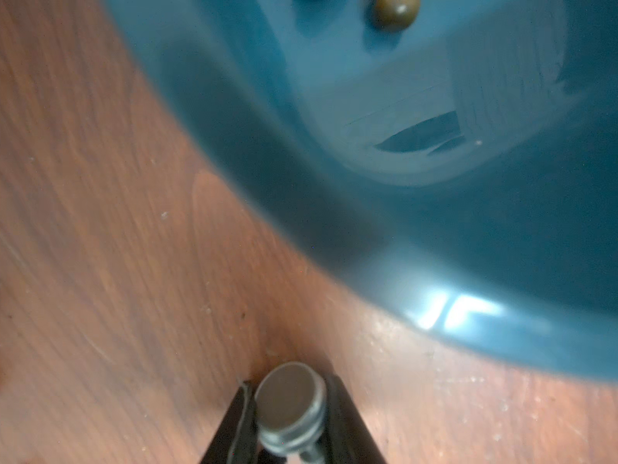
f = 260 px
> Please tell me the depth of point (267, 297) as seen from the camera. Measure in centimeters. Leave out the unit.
9.5
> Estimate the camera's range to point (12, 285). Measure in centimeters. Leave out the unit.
9.2
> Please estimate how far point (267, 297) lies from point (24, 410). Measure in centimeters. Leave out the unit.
11.4
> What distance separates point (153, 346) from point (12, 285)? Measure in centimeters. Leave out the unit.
5.8
